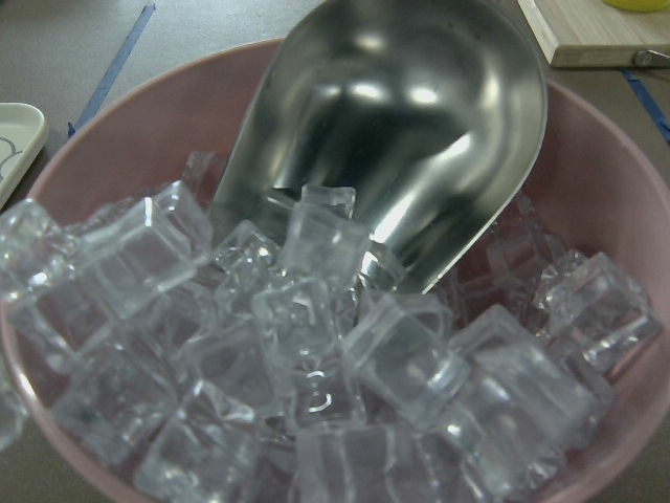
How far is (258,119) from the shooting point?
0.539 feet

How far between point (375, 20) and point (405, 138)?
3.6 cm

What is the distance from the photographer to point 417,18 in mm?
146

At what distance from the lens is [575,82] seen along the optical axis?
36.4cm

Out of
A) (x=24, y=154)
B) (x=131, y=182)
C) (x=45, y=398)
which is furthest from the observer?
(x=24, y=154)

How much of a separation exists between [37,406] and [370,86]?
0.403 ft

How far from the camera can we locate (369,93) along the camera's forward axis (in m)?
0.15

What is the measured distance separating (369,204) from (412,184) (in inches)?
0.61

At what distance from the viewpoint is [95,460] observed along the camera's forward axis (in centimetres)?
9.7

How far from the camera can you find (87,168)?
17.9 centimetres

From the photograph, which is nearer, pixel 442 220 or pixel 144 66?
pixel 442 220

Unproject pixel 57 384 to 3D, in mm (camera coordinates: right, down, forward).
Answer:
(-64, 30, 111)

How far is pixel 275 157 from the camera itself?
160 millimetres

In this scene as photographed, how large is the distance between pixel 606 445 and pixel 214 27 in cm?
43.4

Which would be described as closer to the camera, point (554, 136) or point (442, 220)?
point (442, 220)

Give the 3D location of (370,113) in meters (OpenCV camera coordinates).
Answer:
(0.011, -0.044, 0.153)

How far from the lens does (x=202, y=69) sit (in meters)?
0.20

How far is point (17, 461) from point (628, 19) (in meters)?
0.49

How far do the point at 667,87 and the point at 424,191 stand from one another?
1.018 ft

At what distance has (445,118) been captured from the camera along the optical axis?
15.9cm

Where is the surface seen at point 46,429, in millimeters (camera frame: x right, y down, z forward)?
(-60, 36, 101)

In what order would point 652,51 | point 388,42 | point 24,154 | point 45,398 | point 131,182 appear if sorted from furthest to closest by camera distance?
point 652,51
point 24,154
point 131,182
point 388,42
point 45,398

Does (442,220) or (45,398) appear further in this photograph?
(442,220)
